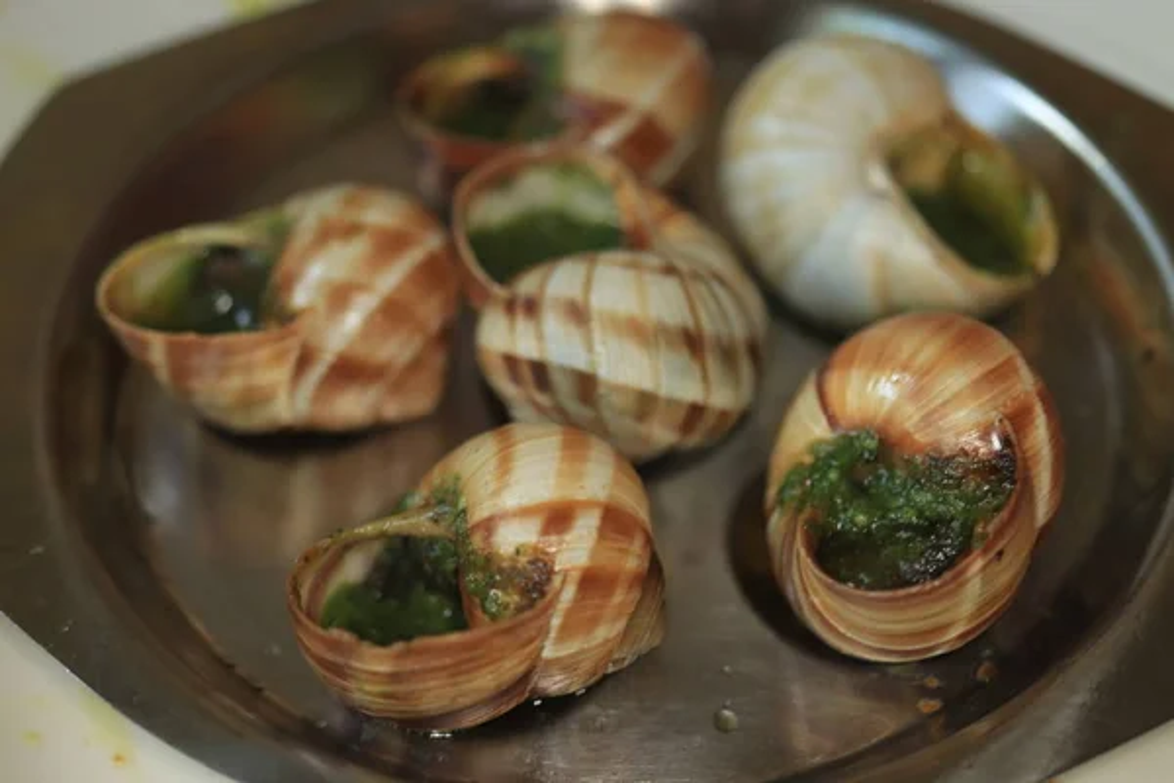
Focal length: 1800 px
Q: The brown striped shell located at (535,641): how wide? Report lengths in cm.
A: Around 3.7 centimetres across.
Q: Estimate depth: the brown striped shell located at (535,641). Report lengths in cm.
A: It's 18.1 centimetres away.
